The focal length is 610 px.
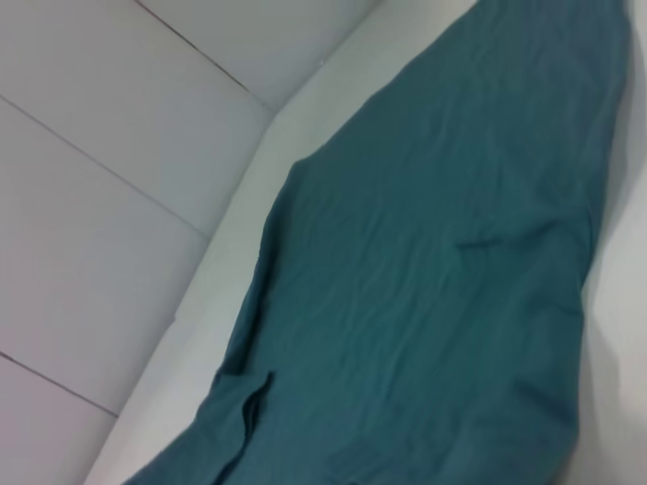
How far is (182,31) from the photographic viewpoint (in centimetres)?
134.7

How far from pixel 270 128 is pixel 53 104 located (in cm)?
45.5

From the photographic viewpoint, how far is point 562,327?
12.54 inches

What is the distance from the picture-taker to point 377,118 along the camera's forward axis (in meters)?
0.764

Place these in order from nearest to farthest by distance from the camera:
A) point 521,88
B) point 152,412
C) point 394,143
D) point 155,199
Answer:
point 521,88 < point 394,143 < point 152,412 < point 155,199

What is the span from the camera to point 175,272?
3.857ft

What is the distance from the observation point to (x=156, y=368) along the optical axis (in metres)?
0.969

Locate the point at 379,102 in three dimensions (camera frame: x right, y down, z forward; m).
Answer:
(0.066, -0.185, 0.797)

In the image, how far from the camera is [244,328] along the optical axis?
644 millimetres

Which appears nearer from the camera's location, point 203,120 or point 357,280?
point 357,280

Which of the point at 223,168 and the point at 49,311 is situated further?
the point at 223,168

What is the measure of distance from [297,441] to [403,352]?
0.110 m

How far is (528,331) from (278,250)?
47.0cm

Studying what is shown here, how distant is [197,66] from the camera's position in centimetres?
136.6

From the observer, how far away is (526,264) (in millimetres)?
355

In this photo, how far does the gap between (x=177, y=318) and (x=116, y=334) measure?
0.112m

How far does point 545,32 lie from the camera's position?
1.689 ft

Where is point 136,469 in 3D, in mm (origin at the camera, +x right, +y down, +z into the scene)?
(-232, 271, 747)

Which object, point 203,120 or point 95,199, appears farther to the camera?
point 203,120

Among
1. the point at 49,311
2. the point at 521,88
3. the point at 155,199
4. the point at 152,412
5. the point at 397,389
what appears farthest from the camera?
the point at 155,199

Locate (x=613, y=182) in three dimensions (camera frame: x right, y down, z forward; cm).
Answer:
(16.5, -3.7, 35.9)

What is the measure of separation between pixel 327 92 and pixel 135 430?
646 millimetres

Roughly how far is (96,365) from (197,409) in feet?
1.376
